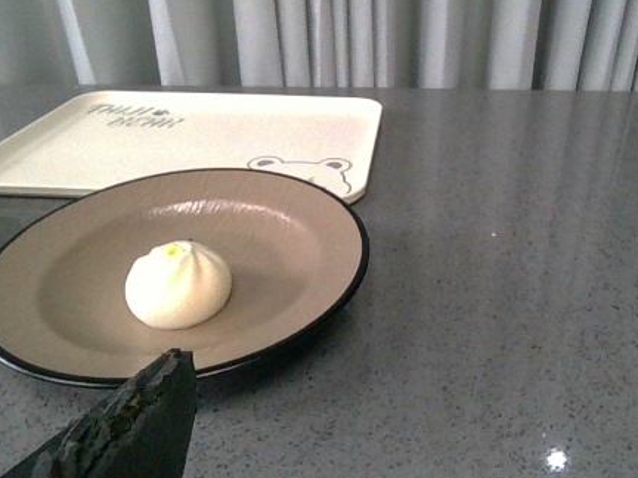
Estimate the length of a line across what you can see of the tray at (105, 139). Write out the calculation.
Actual size ~ 37.4 cm
Edge pixels: (1, 142), (373, 148)
Size in the image = sqrt((373 - 1)**2 + (148 - 142)**2) = 372 px
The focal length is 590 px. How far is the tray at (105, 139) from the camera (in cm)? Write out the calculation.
Distance = focal length * actual size / size in the image = 590 * 37.4 / 372 = 59.3 cm
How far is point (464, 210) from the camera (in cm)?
49.6
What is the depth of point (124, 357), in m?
0.28
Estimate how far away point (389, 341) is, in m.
0.35
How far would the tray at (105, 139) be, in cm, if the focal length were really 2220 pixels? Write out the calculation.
Distance = focal length * actual size / size in the image = 2220 * 37.4 / 372 = 223.2 cm
